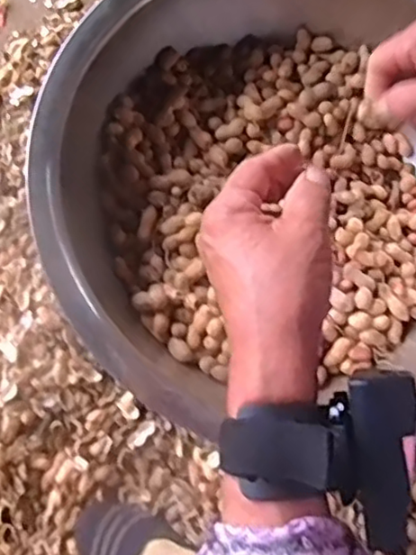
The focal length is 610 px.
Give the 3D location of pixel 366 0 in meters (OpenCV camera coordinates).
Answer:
(0.165, -0.285, 0.595)

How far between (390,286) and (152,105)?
29.7cm

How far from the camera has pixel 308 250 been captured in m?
0.296

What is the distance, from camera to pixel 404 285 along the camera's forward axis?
2.039ft

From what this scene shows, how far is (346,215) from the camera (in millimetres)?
627

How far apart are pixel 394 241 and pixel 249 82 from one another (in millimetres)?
226

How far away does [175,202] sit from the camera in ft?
1.991

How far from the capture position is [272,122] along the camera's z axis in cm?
64.2

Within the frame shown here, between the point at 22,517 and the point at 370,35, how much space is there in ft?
2.049

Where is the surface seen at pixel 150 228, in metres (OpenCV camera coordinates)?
(-0.056, -0.050, 0.599)

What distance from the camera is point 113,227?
0.610 metres

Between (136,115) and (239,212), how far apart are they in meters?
0.349

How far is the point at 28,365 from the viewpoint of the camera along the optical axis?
69.0 cm

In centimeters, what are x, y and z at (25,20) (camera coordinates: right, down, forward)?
(-27.1, -37.8, 84.2)

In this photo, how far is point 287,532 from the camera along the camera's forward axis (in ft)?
0.893

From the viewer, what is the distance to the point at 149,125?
620mm

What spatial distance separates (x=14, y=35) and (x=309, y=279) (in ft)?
2.378
